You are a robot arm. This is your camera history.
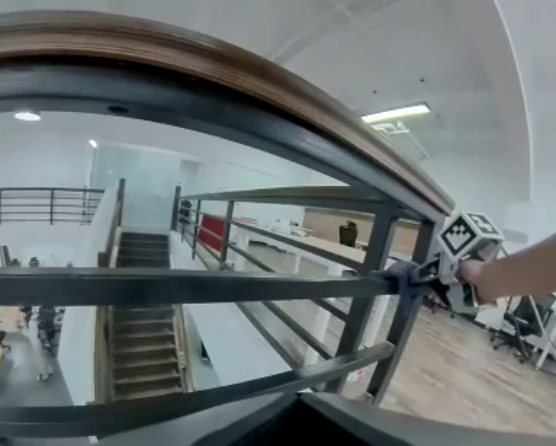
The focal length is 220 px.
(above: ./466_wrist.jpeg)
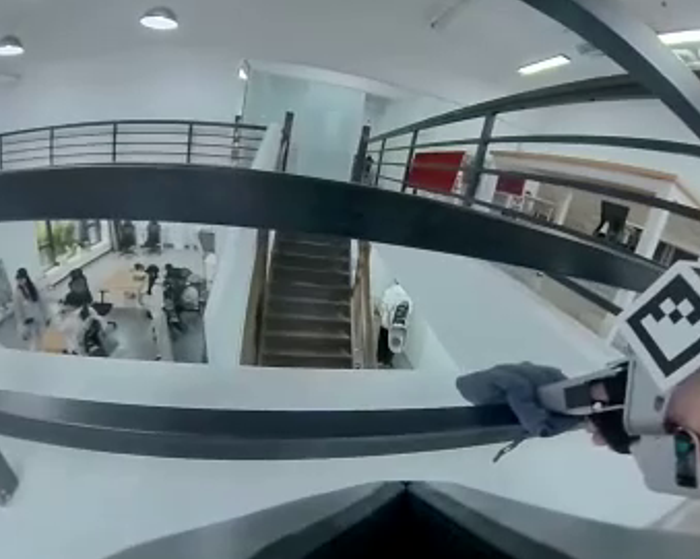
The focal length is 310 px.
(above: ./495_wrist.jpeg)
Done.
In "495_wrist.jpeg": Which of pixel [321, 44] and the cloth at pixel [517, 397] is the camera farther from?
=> Pixel [321, 44] sits farther back.
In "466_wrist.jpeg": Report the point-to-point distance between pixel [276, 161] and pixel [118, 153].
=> Looks like 4.86 m.
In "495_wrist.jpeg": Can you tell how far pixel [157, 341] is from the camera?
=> Depth: 4.45 m.
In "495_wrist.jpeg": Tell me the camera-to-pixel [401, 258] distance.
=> Looks like 2.69 m.
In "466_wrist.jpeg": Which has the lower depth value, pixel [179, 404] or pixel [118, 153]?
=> Pixel [179, 404] is closer to the camera.
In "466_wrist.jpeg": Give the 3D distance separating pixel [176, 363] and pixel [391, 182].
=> Close to 4.36 m.
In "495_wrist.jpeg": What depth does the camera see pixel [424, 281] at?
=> Depth: 2.13 m.
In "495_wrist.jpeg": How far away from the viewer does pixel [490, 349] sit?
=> Pixel [490, 349] sits about 1.25 m away.
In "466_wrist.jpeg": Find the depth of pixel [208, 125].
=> Roughly 0.22 m from the viewpoint.
